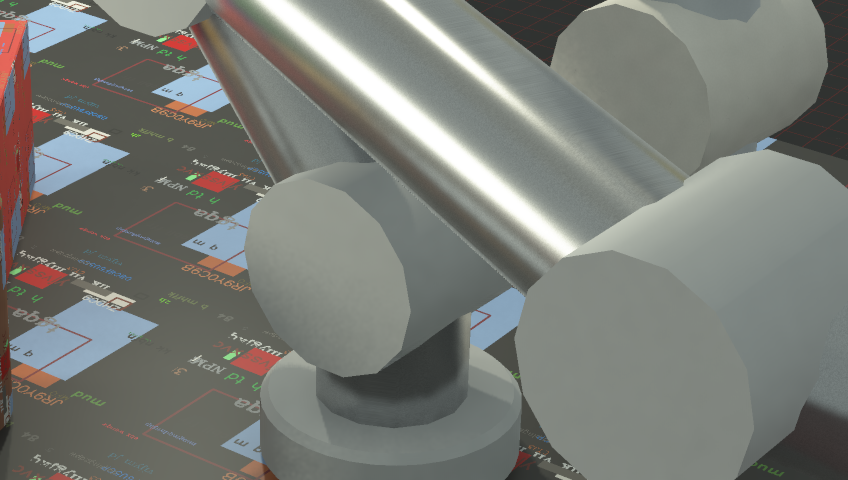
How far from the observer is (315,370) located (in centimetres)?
117.3

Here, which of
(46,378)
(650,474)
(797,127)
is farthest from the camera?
(797,127)

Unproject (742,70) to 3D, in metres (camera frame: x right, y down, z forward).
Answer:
(0.149, -0.079, 1.127)

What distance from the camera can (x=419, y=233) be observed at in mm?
1068

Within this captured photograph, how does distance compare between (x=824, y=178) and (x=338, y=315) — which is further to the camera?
(x=338, y=315)

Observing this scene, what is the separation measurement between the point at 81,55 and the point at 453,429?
566 mm

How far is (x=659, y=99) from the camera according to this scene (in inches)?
44.35

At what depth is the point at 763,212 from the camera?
2.744 ft

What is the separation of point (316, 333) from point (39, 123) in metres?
0.454

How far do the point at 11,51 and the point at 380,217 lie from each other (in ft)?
1.194

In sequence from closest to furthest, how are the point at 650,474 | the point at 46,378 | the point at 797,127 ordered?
the point at 650,474 → the point at 46,378 → the point at 797,127

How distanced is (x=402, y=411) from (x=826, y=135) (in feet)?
6.560

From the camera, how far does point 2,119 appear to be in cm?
128.5

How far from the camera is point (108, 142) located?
58.19 inches

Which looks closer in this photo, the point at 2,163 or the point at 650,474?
the point at 650,474

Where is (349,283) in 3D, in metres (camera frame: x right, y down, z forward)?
(-0.033, 0.019, 1.079)

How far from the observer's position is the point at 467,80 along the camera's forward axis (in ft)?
3.049

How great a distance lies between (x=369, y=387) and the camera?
1.121 meters

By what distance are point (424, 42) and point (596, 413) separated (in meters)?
0.190

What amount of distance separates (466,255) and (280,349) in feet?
0.658

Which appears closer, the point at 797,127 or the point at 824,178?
the point at 824,178

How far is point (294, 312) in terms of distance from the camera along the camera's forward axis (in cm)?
110.7

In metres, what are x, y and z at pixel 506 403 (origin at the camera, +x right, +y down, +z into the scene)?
(0.039, 0.078, 1.151)
